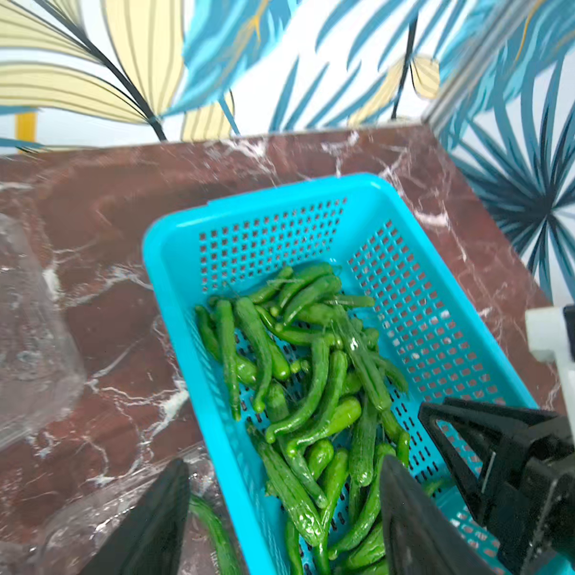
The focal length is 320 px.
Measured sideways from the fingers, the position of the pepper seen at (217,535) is 0.051 meters to the left.
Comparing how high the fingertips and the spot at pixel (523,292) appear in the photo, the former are lower.
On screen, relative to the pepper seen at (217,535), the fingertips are higher.
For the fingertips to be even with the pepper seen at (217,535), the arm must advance 0.082 meters.
